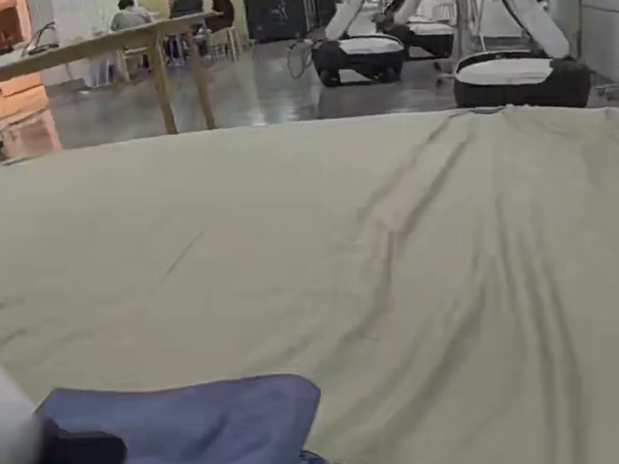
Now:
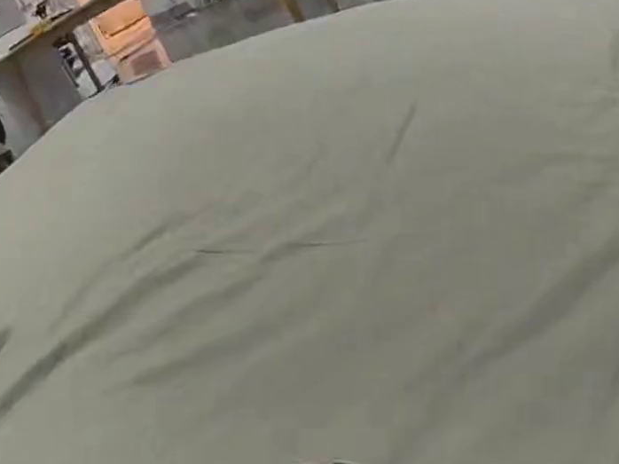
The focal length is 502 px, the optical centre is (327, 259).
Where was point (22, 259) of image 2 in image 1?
out of view
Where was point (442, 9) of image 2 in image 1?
[266, 146]
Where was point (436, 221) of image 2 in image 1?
[173, 329]
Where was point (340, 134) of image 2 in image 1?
[140, 252]
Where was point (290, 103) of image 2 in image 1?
[116, 217]
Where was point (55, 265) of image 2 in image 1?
out of view
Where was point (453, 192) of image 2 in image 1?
[193, 309]
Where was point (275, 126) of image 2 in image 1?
[98, 236]
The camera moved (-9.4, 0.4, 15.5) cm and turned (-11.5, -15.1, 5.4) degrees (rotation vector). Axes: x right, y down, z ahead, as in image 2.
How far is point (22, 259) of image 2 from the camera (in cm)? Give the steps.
In image 1: out of view, so can't triangulate
Depth by eye ~ 58.3 cm
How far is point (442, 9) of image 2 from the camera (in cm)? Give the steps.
In image 1: (266, 146)
Lens distortion: too large to triangulate
Depth by eye ~ 77.8 cm
